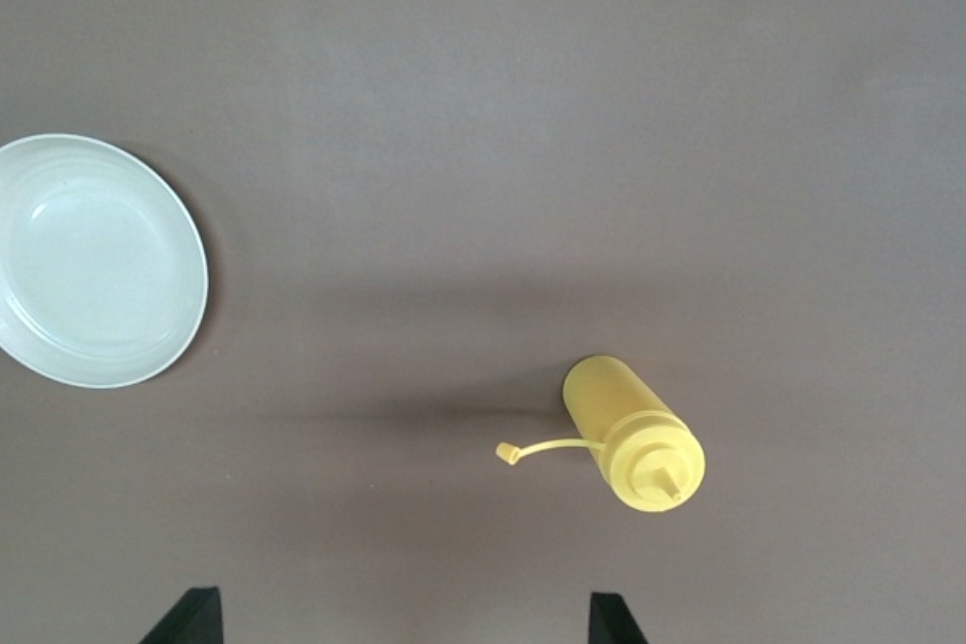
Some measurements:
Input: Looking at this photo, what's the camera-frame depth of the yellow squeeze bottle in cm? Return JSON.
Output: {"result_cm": 38.6}
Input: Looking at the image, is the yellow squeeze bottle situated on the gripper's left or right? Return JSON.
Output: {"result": "right"}
